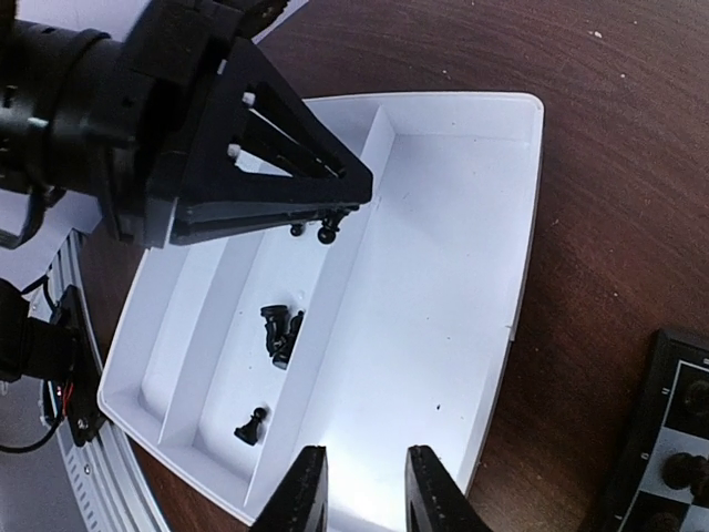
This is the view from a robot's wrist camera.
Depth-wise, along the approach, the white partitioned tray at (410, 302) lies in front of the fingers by twelve centimetres.
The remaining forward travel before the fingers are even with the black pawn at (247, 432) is eight centimetres.
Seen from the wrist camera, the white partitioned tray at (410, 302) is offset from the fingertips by three centimetres right.
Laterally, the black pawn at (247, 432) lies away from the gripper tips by seven centimetres left.
